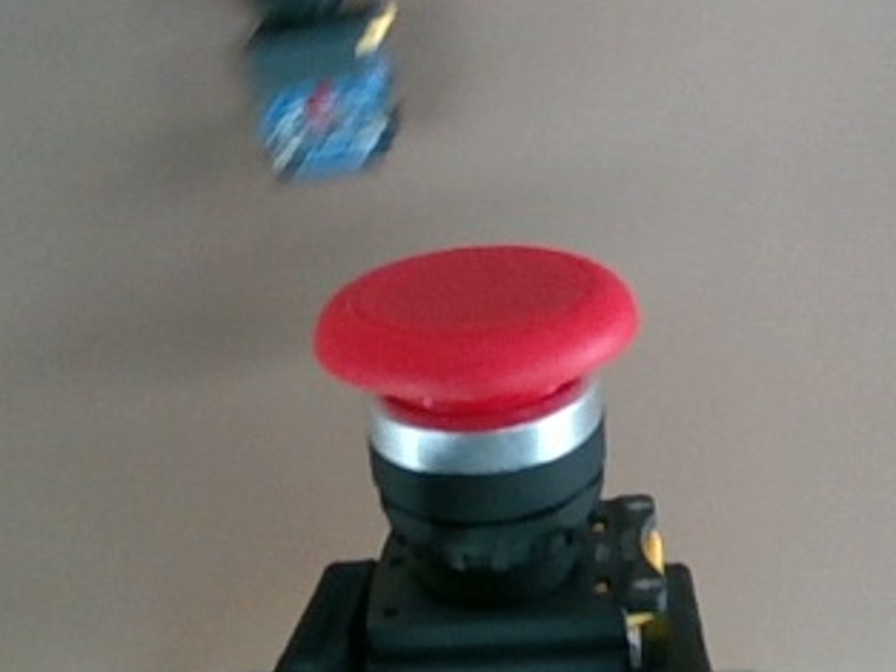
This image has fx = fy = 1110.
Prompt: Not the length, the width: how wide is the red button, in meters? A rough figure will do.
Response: about 0.04 metres

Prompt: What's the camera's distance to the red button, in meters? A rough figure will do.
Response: about 0.13 metres

